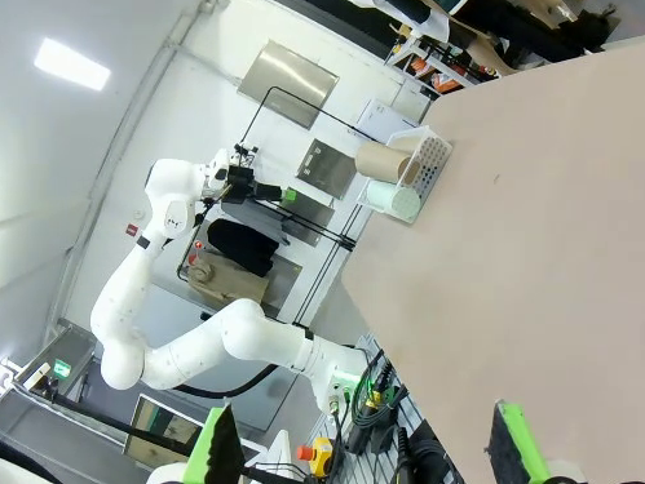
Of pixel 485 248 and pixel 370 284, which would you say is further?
pixel 370 284

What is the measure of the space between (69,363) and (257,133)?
9.788 feet

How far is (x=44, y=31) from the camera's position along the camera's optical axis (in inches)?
88.95

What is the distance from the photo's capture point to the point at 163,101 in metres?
4.225

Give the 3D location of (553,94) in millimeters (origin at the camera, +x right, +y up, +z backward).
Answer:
(365, 244, -666)

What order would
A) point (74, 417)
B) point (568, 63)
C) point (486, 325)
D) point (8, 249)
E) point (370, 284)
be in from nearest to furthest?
1. point (486, 325)
2. point (568, 63)
3. point (370, 284)
4. point (8, 249)
5. point (74, 417)

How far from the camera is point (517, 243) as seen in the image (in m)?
0.591

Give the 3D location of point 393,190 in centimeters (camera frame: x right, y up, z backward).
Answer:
(14.9, 11.0, -98.2)

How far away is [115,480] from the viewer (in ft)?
9.658

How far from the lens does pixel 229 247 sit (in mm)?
4264

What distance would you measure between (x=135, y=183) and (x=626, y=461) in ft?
15.146

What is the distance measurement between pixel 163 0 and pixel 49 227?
2104 mm

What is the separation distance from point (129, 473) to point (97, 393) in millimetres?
1594

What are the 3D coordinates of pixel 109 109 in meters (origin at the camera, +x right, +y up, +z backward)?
(-1.834, 1.156, -3.644)

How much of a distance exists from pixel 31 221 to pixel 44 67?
129.5 centimetres

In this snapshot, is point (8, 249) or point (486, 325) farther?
point (8, 249)

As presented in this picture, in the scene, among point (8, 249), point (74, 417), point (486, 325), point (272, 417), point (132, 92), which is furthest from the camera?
point (272, 417)

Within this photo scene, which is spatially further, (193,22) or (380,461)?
(193,22)

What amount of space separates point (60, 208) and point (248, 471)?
3567 millimetres

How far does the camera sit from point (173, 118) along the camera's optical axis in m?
4.264

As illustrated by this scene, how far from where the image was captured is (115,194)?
4.341 m

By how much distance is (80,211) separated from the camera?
13.144 ft

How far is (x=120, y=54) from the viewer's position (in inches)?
130.28
